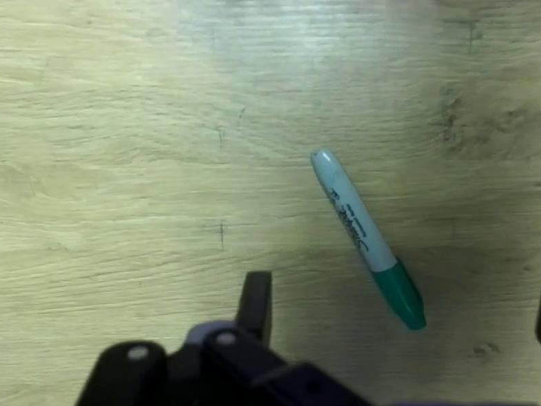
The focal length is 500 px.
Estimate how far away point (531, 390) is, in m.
0.375
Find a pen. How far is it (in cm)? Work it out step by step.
Location: (368, 240)
Edges: (319, 150), (421, 328)
Span in the image = sqrt((421 - 319)^2 + (328 - 150)^2) = 205 px
Actual span: about 14.0 cm
Distance from the camera = focal length * actual span / span in the image = 500 * 14.0 / 205 = 34.1 cm
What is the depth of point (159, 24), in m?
0.295
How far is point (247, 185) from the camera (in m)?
0.325
